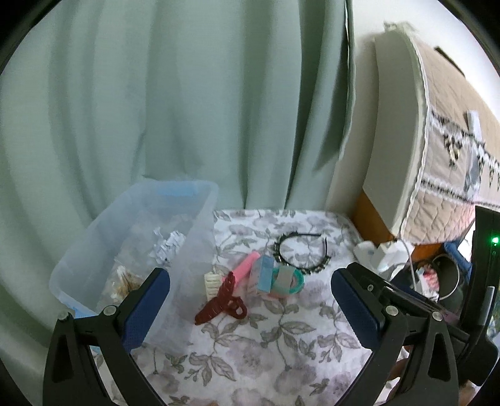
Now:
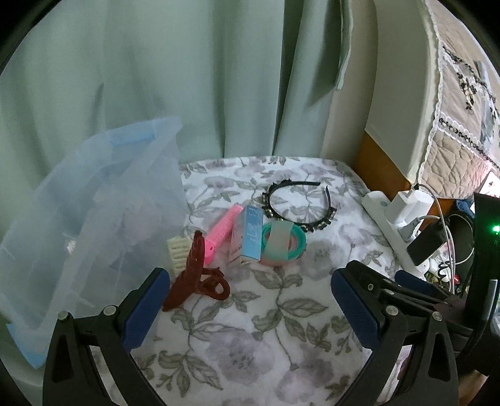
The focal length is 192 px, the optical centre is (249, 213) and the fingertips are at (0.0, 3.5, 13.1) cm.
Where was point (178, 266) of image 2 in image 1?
[211, 293]
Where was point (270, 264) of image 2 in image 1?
[276, 296]
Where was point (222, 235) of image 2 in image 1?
[243, 273]
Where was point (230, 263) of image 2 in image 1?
[248, 294]
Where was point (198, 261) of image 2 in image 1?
[229, 291]
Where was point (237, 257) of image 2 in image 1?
[254, 290]
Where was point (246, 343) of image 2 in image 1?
[255, 349]
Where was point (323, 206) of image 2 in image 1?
[321, 254]
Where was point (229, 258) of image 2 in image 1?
[247, 290]
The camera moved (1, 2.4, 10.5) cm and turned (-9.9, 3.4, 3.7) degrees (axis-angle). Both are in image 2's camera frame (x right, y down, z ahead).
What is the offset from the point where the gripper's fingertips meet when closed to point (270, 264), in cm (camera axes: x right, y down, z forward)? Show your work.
Match in image 1: (276, 296)
Lens distortion: small
With the camera's turn undone = (276, 296) rotated by (9.9, -3.4, -3.7) degrees = (267, 257)
Shift in y = 257 - 264 = -7 px, too small to triangulate
Depth ≈ 24.9 cm
Right of the camera ≈ 2.8 cm
Down from the camera ≈ 6.8 cm
From the fingertips = (right, down, depth) - fingertips = (2.8, 6.8, 24.9) - (0.0, 3.5, 13.1) = (2.8, 3.3, 11.8) cm
Is that point where the fingertips would close? no
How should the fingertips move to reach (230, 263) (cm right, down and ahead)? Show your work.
Match in image 1: (248, 294)
Lens distortion: too large to triangulate
Depth ≈ 24.8 cm
Right of the camera ≈ -2.6 cm
Down from the camera ≈ 6.6 cm
From the fingertips = (right, down, depth) - fingertips = (-2.6, 6.6, 24.8) - (0.0, 3.5, 13.1) = (-2.6, 3.1, 11.7) cm
Is that point where the fingertips would close? no
